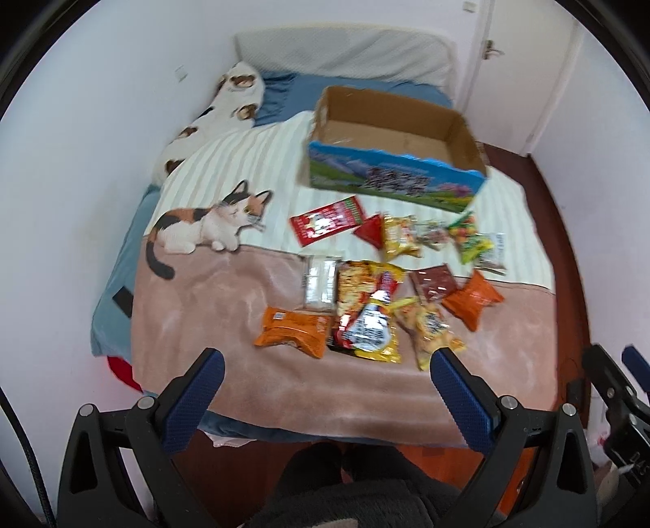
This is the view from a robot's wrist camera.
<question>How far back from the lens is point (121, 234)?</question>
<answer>710 millimetres.</answer>
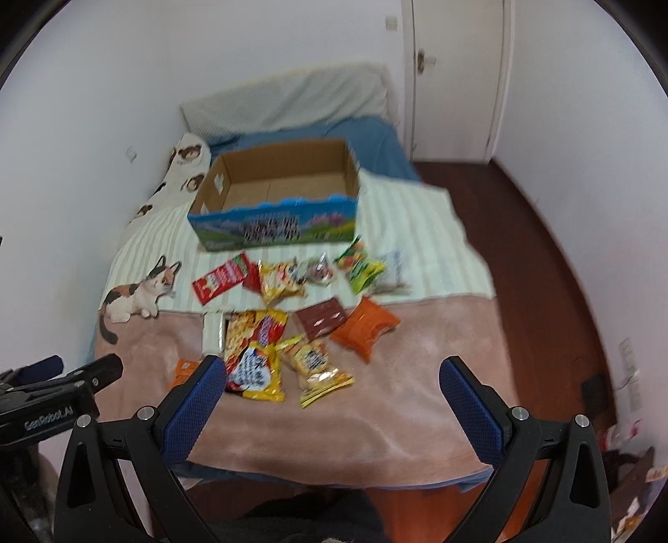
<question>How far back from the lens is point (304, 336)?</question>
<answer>458 millimetres.</answer>
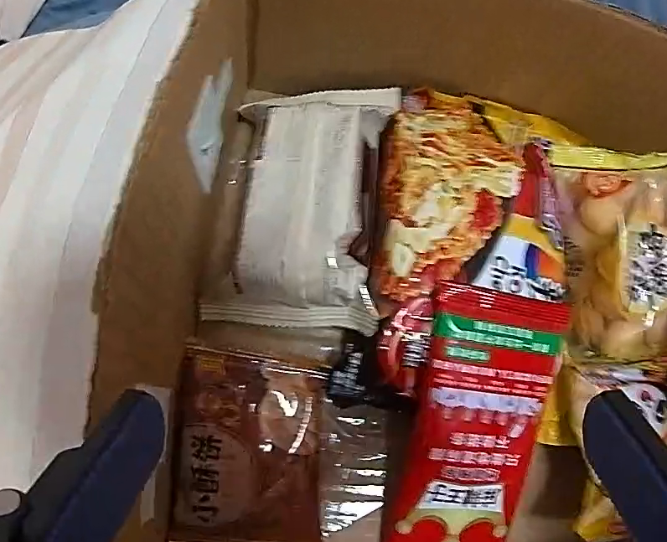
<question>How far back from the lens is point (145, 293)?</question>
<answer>152 millimetres.</answer>
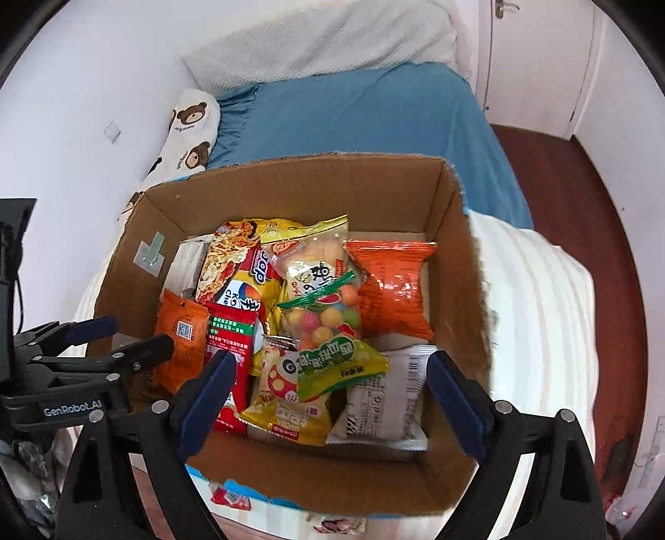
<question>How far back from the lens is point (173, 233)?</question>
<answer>291 millimetres.</answer>
